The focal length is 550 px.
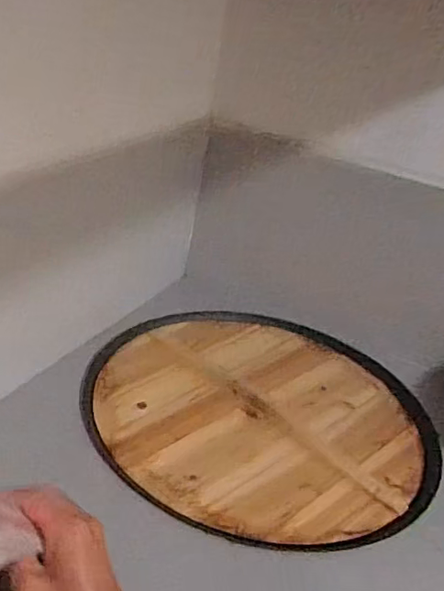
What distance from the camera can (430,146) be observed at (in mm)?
1446

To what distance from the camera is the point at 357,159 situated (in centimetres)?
159.0

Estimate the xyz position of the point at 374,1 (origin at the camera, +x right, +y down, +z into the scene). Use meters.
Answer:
(0.309, -0.596, 1.401)

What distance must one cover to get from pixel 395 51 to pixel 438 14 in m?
0.106

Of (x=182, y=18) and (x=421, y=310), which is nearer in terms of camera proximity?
(x=182, y=18)

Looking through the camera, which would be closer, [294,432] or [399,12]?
[294,432]

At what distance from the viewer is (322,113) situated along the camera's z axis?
1.595 metres

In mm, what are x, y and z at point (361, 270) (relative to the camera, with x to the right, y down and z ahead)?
(386, -47, 1685)

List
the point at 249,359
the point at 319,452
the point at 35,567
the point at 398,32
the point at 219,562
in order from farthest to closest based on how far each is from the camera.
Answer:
the point at 398,32, the point at 249,359, the point at 319,452, the point at 219,562, the point at 35,567

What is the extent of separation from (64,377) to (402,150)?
984mm

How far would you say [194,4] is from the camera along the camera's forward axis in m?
1.345

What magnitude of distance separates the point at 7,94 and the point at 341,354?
90.5cm

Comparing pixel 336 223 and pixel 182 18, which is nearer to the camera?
pixel 182 18

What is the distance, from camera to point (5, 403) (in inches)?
38.93

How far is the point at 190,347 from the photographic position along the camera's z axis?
1.274 m

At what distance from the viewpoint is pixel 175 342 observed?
1285mm

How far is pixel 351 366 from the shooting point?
4.248ft

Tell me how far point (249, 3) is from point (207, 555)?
1108 millimetres

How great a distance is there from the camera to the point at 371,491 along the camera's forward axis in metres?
0.979

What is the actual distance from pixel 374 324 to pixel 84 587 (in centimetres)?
141.4

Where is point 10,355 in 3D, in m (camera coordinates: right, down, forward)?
(-0.391, 0.114, 0.981)

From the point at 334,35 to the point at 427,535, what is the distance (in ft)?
3.729

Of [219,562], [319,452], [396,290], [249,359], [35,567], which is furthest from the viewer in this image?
[396,290]
